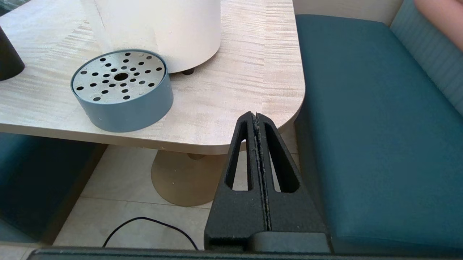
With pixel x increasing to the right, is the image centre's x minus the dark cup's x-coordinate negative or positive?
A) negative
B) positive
B) positive
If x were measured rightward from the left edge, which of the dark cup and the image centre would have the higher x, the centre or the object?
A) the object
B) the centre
B) the centre
